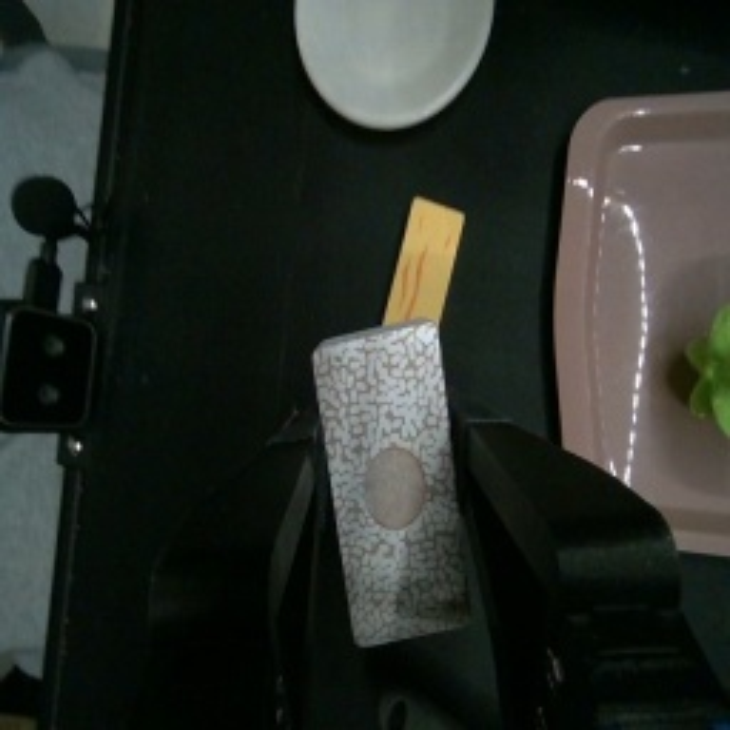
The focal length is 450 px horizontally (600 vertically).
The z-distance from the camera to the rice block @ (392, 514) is 12.1 cm.
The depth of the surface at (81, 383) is 28.7 cm.
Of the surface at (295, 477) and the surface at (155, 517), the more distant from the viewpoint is the surface at (155, 517).
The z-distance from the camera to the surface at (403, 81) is 25.8 cm.
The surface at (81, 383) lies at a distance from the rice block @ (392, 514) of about 25.3 cm.
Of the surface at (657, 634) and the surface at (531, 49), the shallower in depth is the surface at (657, 634).
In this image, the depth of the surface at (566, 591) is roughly 7.2 cm.
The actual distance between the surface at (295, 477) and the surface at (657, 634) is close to 6.8 cm.
